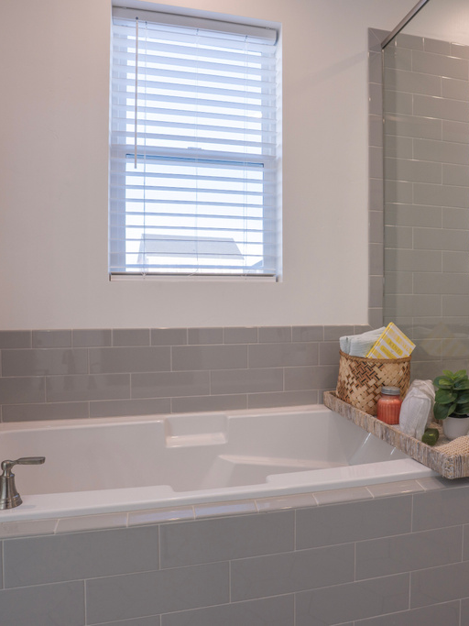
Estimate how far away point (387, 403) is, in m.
1.56
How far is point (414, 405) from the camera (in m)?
1.45
